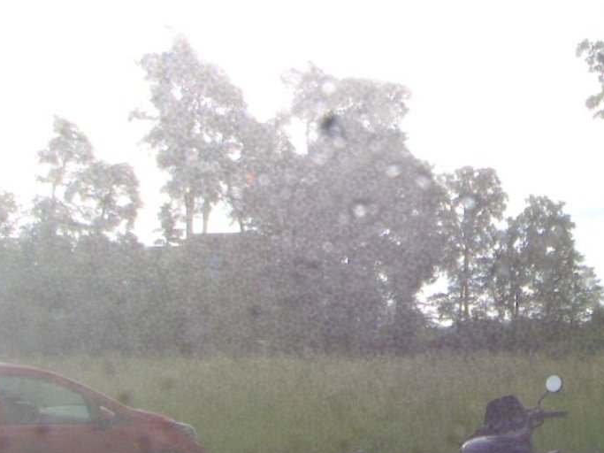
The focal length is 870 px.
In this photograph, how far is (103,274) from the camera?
81.3 meters

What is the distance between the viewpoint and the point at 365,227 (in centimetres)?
5741

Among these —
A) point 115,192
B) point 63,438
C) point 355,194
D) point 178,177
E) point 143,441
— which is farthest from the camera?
point 115,192

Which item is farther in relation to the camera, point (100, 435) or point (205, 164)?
point (205, 164)

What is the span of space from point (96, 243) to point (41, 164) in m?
9.05

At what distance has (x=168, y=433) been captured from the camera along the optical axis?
7.87 metres

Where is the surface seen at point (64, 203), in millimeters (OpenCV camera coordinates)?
(-20487, -1570, 81633)

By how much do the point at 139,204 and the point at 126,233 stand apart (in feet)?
10.4

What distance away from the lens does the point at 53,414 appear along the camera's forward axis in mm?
7575

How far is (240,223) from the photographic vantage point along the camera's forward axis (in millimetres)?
72014

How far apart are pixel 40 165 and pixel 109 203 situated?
765cm

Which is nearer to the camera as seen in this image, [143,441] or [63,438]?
[63,438]

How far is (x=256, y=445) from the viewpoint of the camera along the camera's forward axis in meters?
8.98

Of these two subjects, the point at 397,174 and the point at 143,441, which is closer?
the point at 143,441

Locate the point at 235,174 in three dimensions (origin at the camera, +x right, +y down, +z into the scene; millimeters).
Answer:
(-4167, -3148, 59341)

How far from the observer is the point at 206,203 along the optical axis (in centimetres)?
5395

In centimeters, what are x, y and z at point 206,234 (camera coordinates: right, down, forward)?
(-600, 67, 5849)

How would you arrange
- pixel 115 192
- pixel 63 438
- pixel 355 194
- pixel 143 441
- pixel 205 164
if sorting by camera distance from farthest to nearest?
pixel 115 192
pixel 355 194
pixel 205 164
pixel 143 441
pixel 63 438

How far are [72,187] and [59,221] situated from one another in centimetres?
329

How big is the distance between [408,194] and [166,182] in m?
16.9

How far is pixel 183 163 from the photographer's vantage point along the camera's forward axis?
5123cm

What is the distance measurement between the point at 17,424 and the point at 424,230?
1979 inches

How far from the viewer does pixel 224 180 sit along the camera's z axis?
58.3 metres
